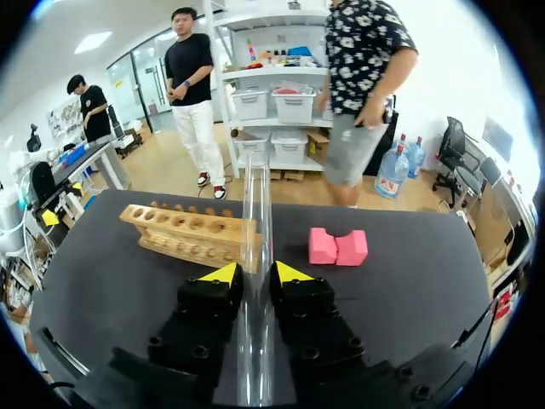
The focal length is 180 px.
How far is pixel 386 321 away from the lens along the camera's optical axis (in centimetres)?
16.1

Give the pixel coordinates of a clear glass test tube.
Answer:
(256, 214)

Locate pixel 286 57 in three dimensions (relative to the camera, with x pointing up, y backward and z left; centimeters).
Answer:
(120.8, -117.8, -20.9)

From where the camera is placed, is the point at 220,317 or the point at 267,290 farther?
the point at 267,290

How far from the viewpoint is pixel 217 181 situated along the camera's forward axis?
61.25 inches

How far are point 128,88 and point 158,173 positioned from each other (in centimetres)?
300.6

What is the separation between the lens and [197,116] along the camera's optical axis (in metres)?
1.196

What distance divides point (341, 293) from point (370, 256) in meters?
0.086

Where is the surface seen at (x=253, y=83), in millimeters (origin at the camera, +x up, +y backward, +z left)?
(1139, -1507, 86)

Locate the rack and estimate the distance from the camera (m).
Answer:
[189,233], 0.210 m

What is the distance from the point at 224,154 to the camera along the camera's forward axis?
2181 millimetres

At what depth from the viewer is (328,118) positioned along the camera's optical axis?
120.9cm

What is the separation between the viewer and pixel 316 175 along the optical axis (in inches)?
66.00

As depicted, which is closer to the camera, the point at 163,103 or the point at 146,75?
the point at 146,75

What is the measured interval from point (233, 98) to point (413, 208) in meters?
1.819

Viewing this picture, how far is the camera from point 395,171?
1162 millimetres

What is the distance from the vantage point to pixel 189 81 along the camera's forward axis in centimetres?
98.0

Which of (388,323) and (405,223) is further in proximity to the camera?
(405,223)

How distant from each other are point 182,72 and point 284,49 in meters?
0.935

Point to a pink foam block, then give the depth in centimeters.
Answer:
(338, 245), 25.2 centimeters
